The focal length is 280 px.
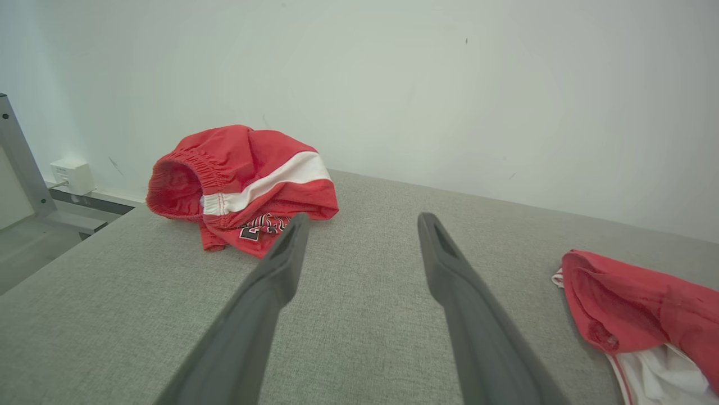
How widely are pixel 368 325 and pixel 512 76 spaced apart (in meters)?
0.56

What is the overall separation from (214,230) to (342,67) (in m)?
0.46

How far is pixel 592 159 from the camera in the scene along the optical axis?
1.889ft

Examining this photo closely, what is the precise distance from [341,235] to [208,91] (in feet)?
1.80

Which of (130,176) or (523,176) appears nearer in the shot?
(523,176)

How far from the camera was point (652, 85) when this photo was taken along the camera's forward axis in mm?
497

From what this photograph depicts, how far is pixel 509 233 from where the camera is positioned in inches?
14.02

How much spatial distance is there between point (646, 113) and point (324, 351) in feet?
2.48

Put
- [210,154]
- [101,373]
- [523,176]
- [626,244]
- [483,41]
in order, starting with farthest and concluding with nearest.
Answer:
[523,176]
[483,41]
[626,244]
[210,154]
[101,373]

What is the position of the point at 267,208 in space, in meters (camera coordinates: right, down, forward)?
(-0.094, -0.006, 0.274)

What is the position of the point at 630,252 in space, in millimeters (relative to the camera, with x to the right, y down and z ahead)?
(378, 52, 363)

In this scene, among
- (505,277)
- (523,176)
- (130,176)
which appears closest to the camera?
(505,277)

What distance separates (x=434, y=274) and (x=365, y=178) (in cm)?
38.7

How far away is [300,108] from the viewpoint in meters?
0.61

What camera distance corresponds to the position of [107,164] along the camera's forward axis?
2.439 ft

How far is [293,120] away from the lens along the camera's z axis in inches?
24.59

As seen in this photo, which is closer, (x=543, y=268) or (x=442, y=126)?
(x=543, y=268)

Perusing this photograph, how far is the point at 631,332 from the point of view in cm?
20.7

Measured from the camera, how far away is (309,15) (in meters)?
0.53

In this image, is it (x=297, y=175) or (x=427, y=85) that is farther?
(x=427, y=85)

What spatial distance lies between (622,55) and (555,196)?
29.7cm

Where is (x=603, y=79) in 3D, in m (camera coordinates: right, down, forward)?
(0.476, -0.267, 0.506)

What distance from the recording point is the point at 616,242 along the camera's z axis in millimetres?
384
